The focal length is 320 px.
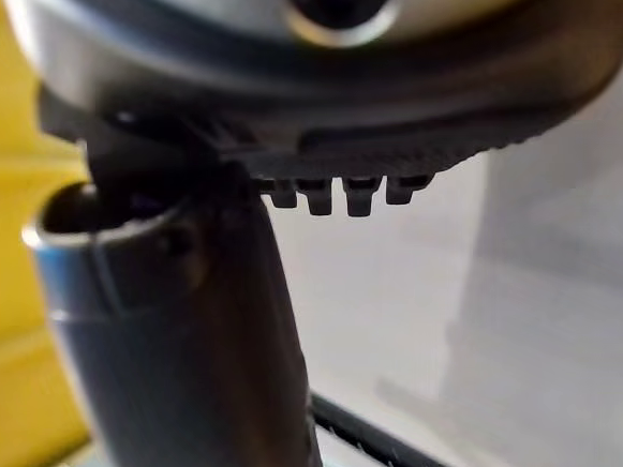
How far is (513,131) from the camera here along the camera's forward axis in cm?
6.1

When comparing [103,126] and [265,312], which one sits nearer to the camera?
[103,126]

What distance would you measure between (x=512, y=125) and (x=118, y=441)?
0.095m

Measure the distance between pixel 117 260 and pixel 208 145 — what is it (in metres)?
0.024

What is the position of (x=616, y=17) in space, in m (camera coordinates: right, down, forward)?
(0.045, -0.032, 0.049)

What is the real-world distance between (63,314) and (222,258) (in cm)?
2.9

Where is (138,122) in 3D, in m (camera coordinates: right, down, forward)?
(-0.025, -0.016, 0.048)

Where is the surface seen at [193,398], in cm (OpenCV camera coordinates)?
(-2.3, 3.2, 6.1)

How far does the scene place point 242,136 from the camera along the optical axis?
0.056m

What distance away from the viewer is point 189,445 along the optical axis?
0.063 meters

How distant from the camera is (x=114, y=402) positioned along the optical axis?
0.060m

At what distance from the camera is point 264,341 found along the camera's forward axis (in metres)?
0.069

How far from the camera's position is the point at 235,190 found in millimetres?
62

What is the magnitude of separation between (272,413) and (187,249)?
0.137 ft

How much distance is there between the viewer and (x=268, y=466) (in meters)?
0.072

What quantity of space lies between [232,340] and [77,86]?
4.9 centimetres

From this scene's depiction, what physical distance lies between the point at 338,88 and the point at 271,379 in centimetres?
5.9

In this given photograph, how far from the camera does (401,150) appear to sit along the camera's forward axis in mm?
72

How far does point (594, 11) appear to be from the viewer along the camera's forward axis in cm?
4.6

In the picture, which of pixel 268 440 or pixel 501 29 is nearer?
pixel 501 29
